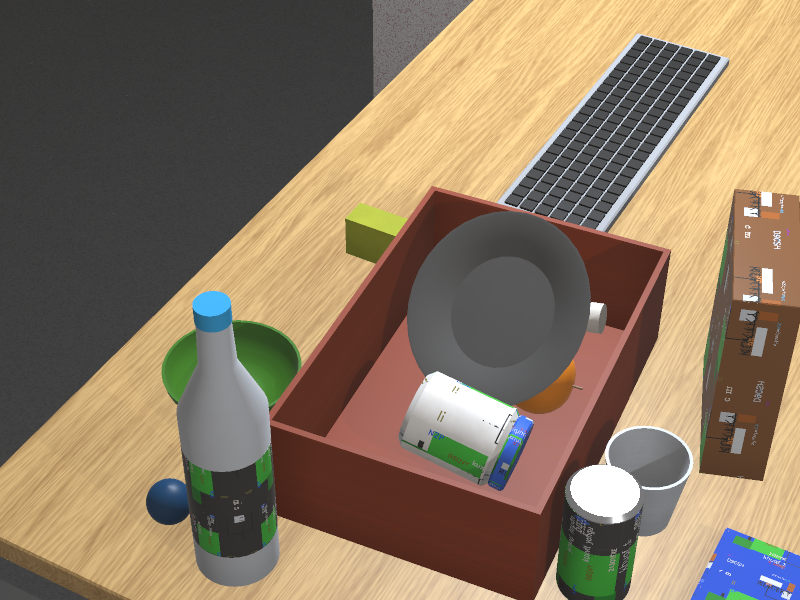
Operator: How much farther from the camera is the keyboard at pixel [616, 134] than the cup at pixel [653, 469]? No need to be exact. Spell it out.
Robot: forty-three centimetres
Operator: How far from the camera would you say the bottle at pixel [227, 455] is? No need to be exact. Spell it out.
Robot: one hundred twenty-four centimetres
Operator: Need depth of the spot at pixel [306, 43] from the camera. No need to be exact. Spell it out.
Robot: three hundred seventy-five centimetres
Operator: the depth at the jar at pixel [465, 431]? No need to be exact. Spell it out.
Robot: one hundred thirty-nine centimetres
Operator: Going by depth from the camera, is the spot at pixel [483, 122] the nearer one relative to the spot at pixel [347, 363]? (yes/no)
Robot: no
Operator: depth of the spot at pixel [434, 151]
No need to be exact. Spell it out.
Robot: one hundred eighty-five centimetres
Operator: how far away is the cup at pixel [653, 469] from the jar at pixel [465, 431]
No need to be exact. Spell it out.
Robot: eighteen centimetres
